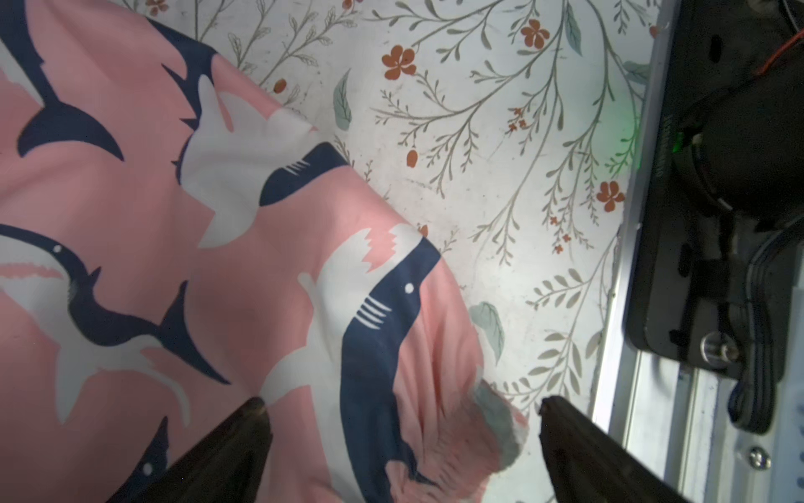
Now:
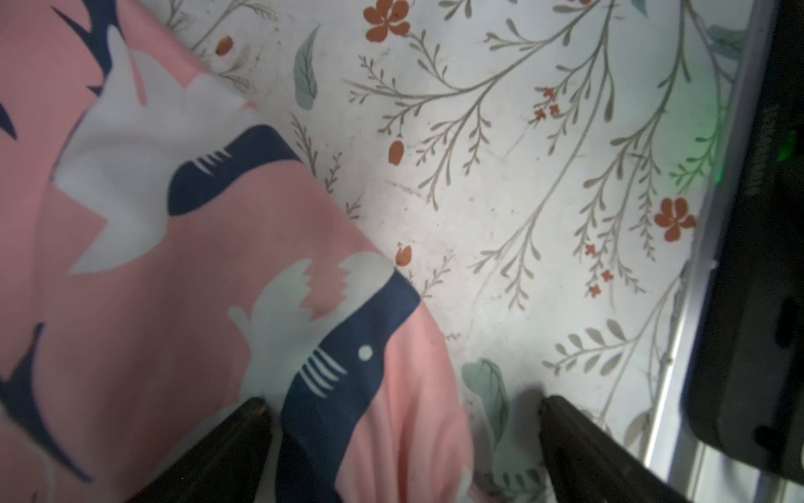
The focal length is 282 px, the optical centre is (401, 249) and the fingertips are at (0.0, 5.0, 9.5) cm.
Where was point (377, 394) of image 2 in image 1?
[417, 318]
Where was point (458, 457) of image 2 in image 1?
[473, 359]
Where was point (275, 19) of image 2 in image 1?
[317, 65]
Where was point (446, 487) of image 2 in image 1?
[467, 379]
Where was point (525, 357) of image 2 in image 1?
[513, 298]
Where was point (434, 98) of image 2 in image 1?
[436, 119]
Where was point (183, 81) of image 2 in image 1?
[266, 114]
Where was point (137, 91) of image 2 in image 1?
[225, 121]
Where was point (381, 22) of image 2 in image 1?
[395, 65]
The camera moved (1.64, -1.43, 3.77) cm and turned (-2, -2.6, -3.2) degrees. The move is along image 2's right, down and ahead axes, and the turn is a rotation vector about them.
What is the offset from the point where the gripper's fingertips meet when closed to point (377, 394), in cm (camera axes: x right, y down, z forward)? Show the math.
In image 1: (417, 318)
Lens distortion: small
With the camera's turn undone = (417, 318) rotated by (2, 2.6, 3.2) degrees = (426, 309)
Disparity in y = 309 - 394 = -85 px
Pixels from centre = 309 - 249 = 60 px
Depth = (focal length * move down - pixels from centre * move ahead) / disparity = (282 * (-1.43) - 60 * 3.77) / (-85) = (-403.26 - 226.2) / (-85) = -629.46 / (-85) = 7.4 cm
Right of the camera ≈ -0.6 cm
Down from the camera ≈ 3.6 cm
Offset = (right, down, depth) - fingertips = (-0.6, 3.6, 7.4) - (0.0, 5.0, 9.5) = (-0.6, -1.4, -2.1) cm
Would closing now pinch that exact spot? no
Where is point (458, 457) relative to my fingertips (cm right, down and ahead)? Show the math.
In image 1: (473, 359)
Lens distortion: small
With the camera's turn undone = (473, 359) rotated by (2, 2.6, 3.2) degrees = (480, 353)
Disparity in y = 353 - 457 = -104 px
Pixels from centre = 353 - 249 = 104 px
Depth = (focal length * move down - pixels from centre * move ahead) / disparity = (282 * (-1.43) - 104 * 3.77) / (-104) = (-403.26 - 392.08) / (-104) = -795.34 / (-104) = 7.6 cm
Right of the camera ≈ 1.5 cm
Down from the camera ≈ 5.3 cm
Offset = (right, down, depth) - fingertips = (1.5, 5.3, 7.6) - (0.0, 5.0, 9.5) = (1.5, 0.3, -1.9) cm
Would closing now pinch that exact spot? yes
